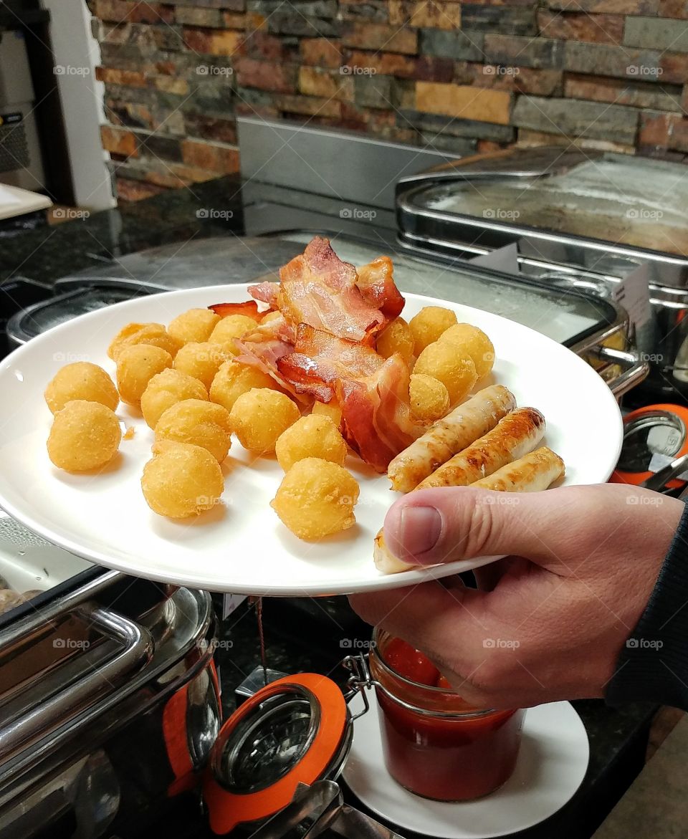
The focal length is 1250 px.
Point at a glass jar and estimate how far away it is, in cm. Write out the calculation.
Position in the image: (438, 729)
Endpoints: (371, 650), (493, 789)
Size in pixels = √((493 − 371)² + (789 − 650)²) = 185 px
Physical size ≈ 12.5 cm
Distance from the camera = focal length × physical size ÷ size in pixels = 1250 × 12.5 ÷ 185 = 84.5 cm
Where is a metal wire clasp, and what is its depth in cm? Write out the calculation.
Position in the image: (358, 680)
Endpoints: (355, 653), (362, 716)
Size in pixels = √((362 − 355)² + (716 − 653)²) = 63 px
Physical size ≈ 4.2 cm
Distance from the camera = focal length × physical size ÷ size in pixels = 1250 × 4.2 ÷ 63 = 83.3 cm
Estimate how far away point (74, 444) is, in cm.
73.4
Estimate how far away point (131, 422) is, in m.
0.82
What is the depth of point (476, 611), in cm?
75.5
